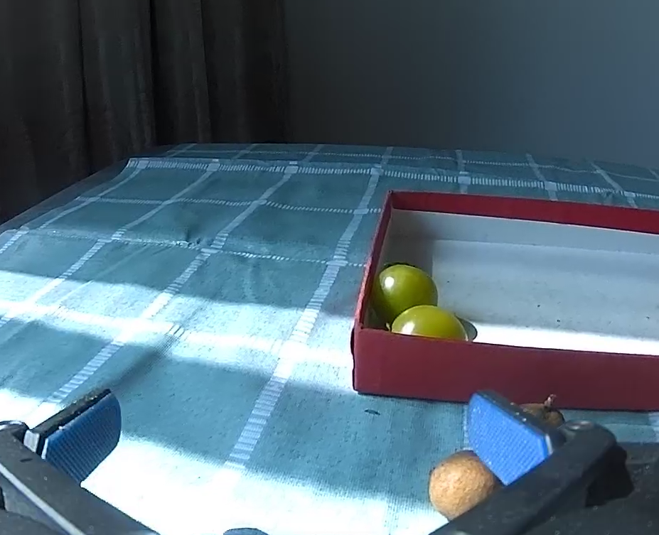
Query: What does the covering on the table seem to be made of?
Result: Woven fabric
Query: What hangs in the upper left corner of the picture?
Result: A dark curtain
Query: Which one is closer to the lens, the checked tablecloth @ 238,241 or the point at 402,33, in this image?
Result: The checked tablecloth @ 238,241.
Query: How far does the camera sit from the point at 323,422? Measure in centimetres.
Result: 21.4 centimetres.
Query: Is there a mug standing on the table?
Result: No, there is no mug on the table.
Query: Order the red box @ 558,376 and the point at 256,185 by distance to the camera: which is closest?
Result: The red box @ 558,376.
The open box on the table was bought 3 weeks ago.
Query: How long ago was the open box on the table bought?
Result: 3 weeks ago
